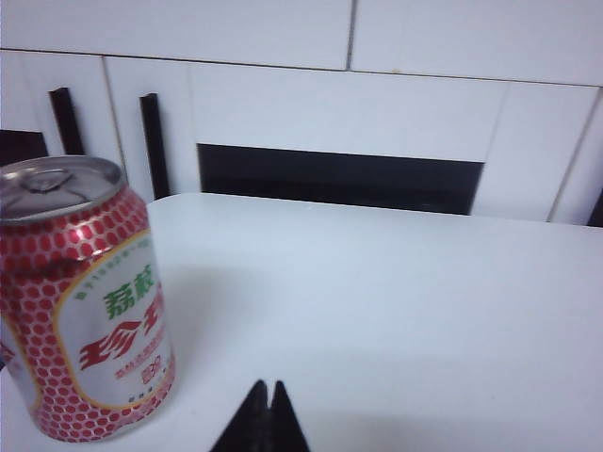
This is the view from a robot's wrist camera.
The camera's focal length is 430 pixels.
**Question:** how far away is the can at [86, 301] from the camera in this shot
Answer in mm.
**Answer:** 149

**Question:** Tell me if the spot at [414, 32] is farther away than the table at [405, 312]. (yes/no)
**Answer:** Yes.

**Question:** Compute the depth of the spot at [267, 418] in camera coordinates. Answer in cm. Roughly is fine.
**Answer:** 8

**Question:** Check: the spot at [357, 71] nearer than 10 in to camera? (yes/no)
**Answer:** No.

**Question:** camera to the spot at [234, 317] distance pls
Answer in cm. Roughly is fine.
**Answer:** 26

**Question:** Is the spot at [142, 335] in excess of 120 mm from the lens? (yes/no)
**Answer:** Yes.

